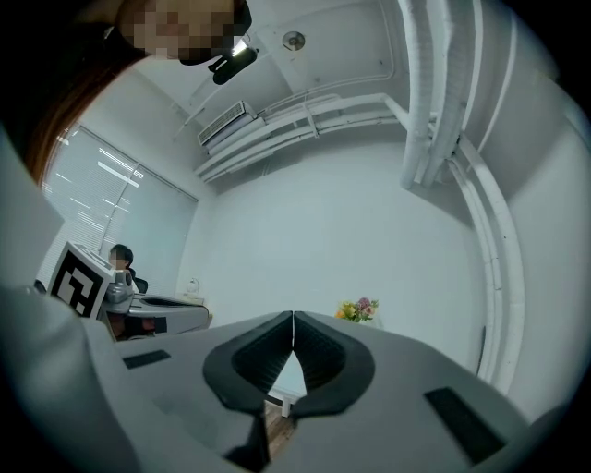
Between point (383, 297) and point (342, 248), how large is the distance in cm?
48.1

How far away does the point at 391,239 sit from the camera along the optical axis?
932mm

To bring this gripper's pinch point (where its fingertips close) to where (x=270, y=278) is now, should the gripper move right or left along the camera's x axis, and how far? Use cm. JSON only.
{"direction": "left", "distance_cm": 22.6}

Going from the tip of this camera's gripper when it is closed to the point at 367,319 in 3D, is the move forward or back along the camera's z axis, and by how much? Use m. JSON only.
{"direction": "forward", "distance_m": 0.548}

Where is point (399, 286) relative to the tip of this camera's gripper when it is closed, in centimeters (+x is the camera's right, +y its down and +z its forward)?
(72.7, 26.6, 70.1)

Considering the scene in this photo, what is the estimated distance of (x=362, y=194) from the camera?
1150 millimetres

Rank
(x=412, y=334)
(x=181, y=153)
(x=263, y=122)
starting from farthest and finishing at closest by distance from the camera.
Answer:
1. (x=181, y=153)
2. (x=263, y=122)
3. (x=412, y=334)

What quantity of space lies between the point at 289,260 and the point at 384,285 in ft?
2.601

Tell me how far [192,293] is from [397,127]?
3.233m

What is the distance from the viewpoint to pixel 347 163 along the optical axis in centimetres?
132.8

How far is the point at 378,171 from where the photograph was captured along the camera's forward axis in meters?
1.150

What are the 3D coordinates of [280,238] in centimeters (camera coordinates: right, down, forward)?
(-14.6, -1.8, 136.6)

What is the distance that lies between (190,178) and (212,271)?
153.2cm

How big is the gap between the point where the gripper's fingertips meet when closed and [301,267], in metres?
1.082

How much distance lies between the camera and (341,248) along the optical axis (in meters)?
1.080

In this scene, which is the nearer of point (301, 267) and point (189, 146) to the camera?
point (301, 267)

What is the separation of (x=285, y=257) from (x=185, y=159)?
2276 millimetres

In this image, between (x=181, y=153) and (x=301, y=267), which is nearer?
(x=301, y=267)

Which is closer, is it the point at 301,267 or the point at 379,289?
the point at 379,289

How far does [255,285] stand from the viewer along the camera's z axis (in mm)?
1307

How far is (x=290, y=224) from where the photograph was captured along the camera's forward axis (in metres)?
1.371

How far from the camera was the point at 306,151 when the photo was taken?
5.477ft

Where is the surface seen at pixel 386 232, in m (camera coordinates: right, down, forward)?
(0.704, -0.065, 0.964)

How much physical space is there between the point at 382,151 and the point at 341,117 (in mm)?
558

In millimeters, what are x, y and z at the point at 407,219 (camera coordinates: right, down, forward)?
(884, -168, 916)

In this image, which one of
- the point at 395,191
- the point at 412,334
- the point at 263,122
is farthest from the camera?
the point at 263,122

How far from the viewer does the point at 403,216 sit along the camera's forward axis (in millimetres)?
938
